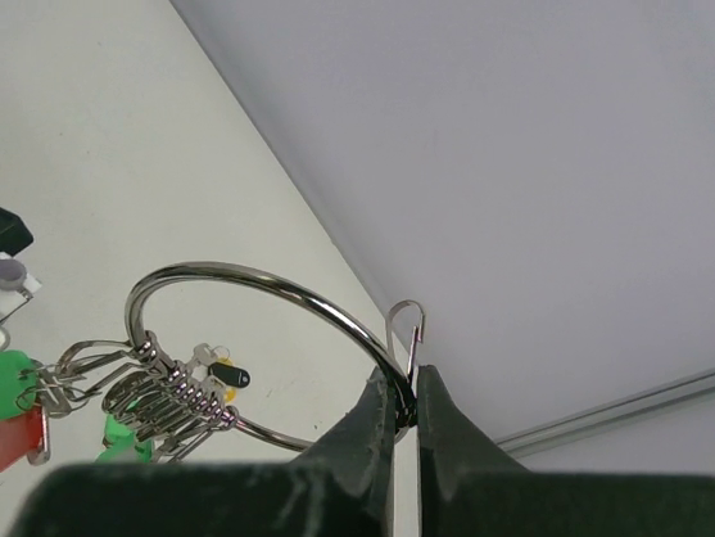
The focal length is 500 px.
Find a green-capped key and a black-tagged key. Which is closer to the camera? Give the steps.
Green-capped key: at (18, 373), depth ≈ 16.3 cm
Black-tagged key: at (232, 375), depth ≈ 53.5 cm
Comparison: 16.3 < 53.5
Closer to the camera: green-capped key
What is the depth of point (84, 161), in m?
0.514
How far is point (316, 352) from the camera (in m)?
0.668
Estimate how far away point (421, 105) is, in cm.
69.5
